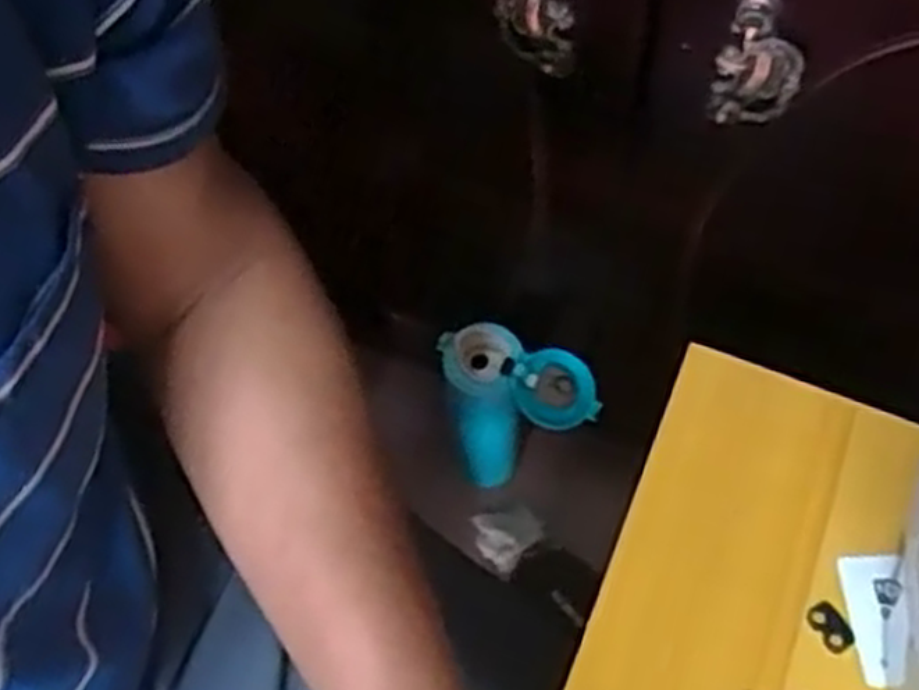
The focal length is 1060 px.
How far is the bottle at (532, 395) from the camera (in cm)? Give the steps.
Edge pixels: (463, 327), (505, 485)
Physical span ≈ 13.3 cm
Span in the image = √((505 − 463)² + (485 − 327)²) = 163 px
Depth = focal length × physical span / span in the image = 1060 × 13.3 / 163 = 86.5 cm
